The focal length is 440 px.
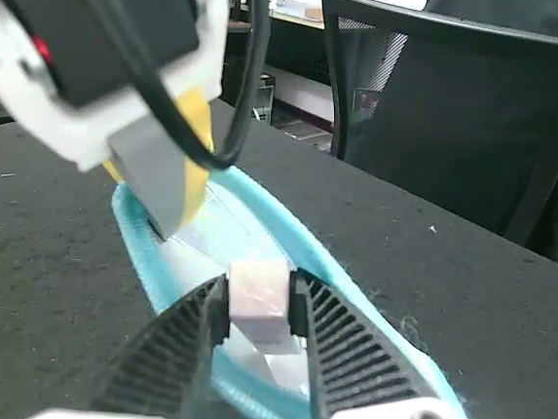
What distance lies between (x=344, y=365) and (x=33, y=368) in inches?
8.61

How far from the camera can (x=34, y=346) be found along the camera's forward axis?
25.6cm

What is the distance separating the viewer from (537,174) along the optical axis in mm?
608

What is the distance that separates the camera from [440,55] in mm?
635

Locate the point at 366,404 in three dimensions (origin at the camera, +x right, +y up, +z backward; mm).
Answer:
(16, -37, -83)

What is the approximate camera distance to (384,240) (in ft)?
1.19

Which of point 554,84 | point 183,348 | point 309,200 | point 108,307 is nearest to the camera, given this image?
point 183,348

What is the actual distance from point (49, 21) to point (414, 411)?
101mm

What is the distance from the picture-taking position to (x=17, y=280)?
0.30 metres

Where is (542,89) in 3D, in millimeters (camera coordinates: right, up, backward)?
(338, 154, -563)

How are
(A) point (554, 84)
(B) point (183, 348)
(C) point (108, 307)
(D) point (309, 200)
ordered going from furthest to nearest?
(A) point (554, 84) → (D) point (309, 200) → (C) point (108, 307) → (B) point (183, 348)

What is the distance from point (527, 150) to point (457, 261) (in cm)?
34.8

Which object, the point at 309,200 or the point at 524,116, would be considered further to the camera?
the point at 524,116

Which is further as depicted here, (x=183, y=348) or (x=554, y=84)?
(x=554, y=84)

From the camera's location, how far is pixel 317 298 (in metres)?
0.12

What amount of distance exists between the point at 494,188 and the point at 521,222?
6.2 cm

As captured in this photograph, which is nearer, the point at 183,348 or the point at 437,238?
the point at 183,348

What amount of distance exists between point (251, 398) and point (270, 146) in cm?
37.2

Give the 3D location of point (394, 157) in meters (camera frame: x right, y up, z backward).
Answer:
(0.196, 0.088, -0.744)

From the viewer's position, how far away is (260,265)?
12.8 cm

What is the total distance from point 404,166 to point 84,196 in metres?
0.52

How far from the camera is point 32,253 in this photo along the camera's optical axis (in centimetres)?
31.8

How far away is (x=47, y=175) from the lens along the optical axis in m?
0.40
